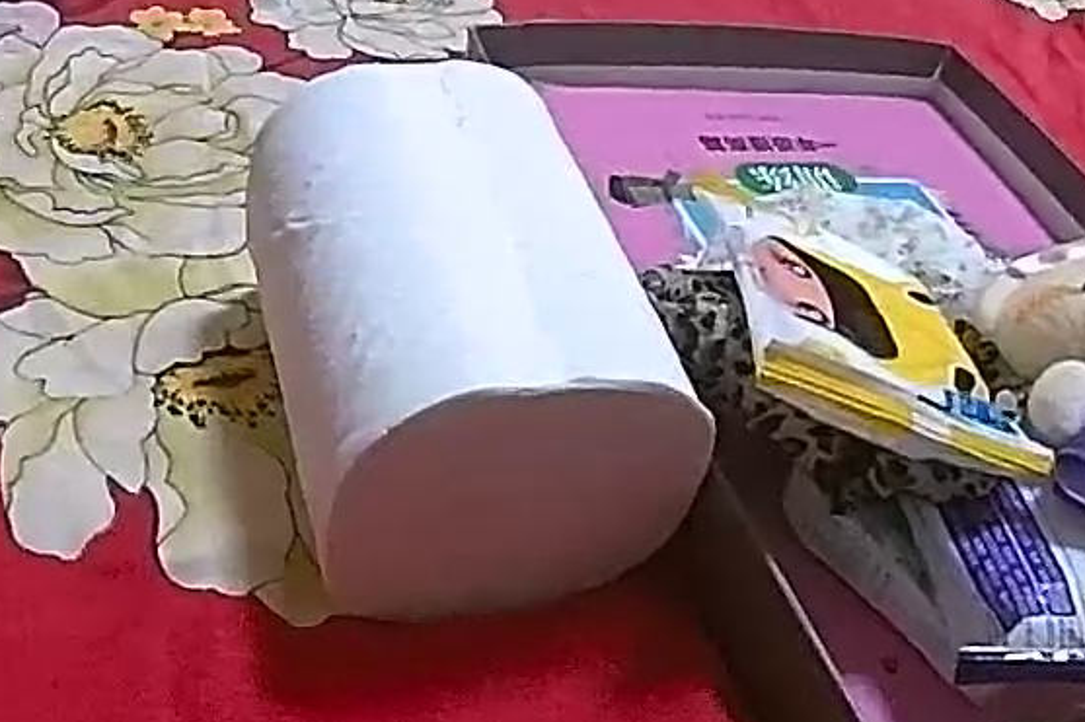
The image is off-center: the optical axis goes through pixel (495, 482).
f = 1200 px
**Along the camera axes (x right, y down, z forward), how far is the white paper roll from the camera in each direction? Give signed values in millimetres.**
1, -22, 244

